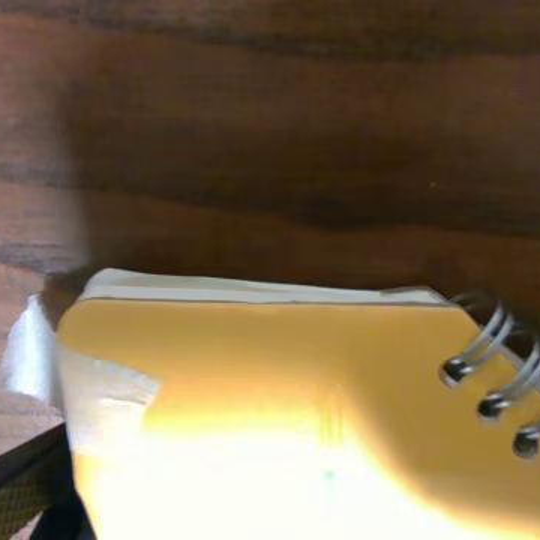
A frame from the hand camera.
fingertips → the small yellow spiral notebook at 288,411	1 inch
